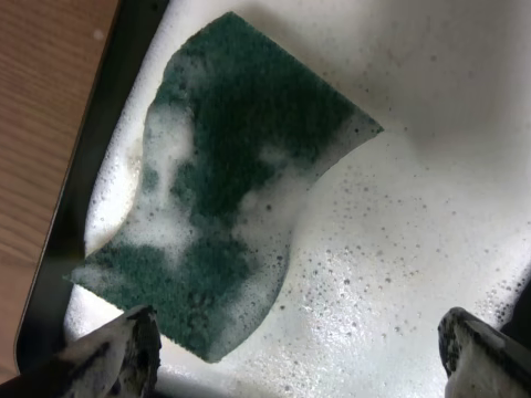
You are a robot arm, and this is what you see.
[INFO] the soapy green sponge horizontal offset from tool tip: left: 2.9cm
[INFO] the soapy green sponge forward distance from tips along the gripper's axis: 5.5cm
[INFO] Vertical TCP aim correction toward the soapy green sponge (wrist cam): up
